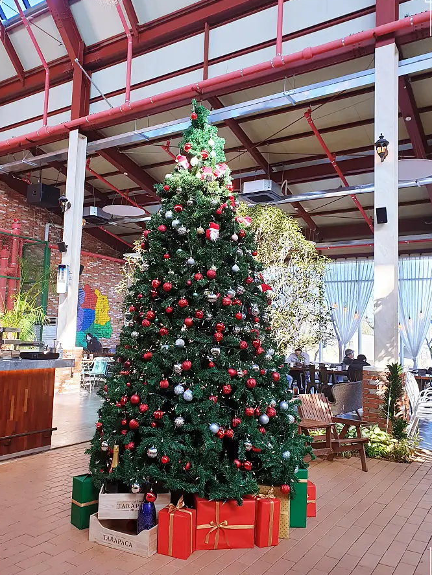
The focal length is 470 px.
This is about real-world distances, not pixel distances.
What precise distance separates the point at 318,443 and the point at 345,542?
1939 millimetres

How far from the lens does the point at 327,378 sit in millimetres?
9223

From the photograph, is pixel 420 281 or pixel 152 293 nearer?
pixel 152 293

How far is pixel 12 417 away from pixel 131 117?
6.06 meters

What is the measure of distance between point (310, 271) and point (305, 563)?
548cm

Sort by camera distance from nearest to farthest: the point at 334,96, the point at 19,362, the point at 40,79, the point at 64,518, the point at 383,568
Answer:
the point at 383,568 → the point at 64,518 → the point at 19,362 → the point at 334,96 → the point at 40,79

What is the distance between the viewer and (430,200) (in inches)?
444

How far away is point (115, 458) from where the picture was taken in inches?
114

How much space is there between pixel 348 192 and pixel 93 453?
800 centimetres

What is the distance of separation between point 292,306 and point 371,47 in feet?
12.7

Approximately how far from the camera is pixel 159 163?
11309 millimetres

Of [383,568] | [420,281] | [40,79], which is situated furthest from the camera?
[420,281]

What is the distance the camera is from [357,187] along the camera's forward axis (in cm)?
954

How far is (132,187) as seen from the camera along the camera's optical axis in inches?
500

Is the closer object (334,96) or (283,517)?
(283,517)

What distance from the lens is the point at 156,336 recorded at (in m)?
3.14

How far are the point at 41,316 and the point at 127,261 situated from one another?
83.8 inches

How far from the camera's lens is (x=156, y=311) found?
10.4 ft

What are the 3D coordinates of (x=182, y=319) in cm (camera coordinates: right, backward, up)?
(-22, -306, -21)

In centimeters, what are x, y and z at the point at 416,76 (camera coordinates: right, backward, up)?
(322, -755, 338)

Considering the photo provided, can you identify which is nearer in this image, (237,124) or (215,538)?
(215,538)

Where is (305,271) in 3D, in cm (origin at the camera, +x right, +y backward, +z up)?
(146, -767, 26)

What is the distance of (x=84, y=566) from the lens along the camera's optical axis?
2.48 meters
